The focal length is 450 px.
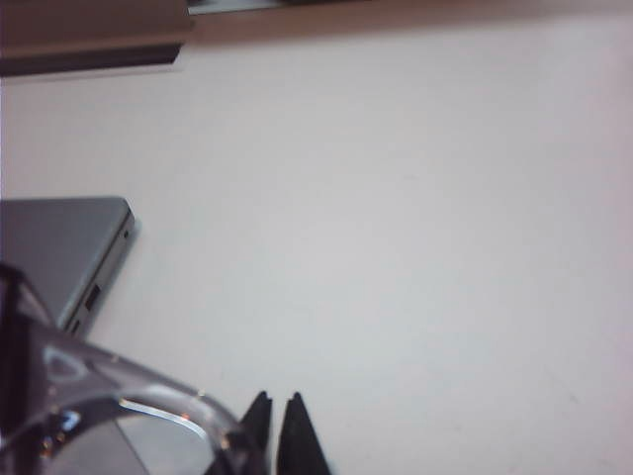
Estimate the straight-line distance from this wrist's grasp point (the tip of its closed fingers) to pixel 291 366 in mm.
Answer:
104

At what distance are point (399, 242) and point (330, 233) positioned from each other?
3.9 cm

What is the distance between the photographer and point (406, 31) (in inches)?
17.88

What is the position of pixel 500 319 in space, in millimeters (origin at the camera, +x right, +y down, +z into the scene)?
(81, 38, 206)

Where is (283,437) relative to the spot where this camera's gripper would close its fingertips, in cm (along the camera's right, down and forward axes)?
(-0.6, 3.9, 7.6)

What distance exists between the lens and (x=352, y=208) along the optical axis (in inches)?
10.62

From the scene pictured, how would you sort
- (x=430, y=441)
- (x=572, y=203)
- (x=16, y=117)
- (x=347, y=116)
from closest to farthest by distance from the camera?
1. (x=430, y=441)
2. (x=572, y=203)
3. (x=347, y=116)
4. (x=16, y=117)

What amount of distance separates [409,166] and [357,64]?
0.534ft

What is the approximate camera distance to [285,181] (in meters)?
0.294

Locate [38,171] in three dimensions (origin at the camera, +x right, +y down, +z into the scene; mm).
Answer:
(-205, -47, 326)

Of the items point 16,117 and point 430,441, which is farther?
point 16,117

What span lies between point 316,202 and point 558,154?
0.521 feet

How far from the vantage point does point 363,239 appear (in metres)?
0.249

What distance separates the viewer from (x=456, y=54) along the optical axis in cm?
40.7

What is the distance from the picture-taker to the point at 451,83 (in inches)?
14.55

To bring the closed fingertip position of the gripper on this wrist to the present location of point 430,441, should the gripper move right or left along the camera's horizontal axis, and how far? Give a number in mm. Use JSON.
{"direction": "right", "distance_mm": 50}

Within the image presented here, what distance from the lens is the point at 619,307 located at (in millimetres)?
205

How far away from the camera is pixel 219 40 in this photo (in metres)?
0.482

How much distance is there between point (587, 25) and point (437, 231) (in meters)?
0.327

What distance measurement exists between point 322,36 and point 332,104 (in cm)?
14.3

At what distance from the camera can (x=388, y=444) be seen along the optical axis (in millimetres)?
170

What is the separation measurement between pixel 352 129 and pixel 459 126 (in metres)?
0.076

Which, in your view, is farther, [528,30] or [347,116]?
[528,30]

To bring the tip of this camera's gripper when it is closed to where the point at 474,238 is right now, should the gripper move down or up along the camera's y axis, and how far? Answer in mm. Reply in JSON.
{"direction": "up", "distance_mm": 36}

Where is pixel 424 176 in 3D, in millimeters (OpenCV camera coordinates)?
(65, -38, 285)

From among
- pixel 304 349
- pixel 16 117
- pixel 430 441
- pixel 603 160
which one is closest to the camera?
pixel 430 441

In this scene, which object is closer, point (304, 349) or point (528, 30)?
point (304, 349)
